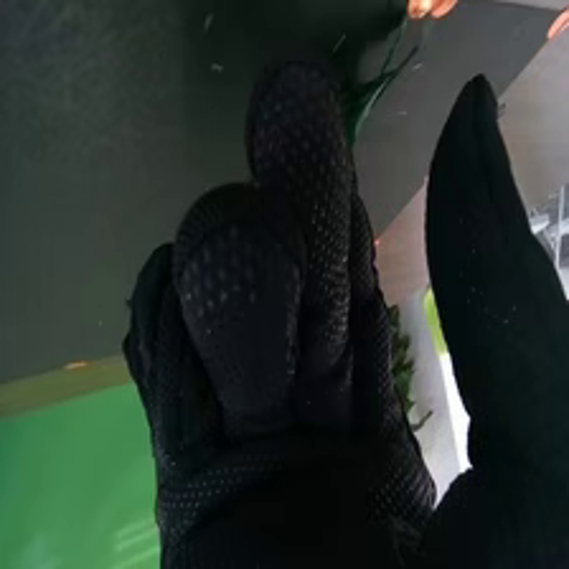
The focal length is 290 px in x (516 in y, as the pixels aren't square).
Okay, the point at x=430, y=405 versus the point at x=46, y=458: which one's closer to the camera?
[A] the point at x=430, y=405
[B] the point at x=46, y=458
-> B
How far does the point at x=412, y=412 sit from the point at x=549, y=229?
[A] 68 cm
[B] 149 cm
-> B
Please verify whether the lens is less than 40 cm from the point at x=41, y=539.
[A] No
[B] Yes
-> A
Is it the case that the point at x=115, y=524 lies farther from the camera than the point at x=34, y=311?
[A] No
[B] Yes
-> B
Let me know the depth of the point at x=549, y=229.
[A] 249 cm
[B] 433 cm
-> A
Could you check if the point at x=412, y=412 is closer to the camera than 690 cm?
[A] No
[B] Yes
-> B
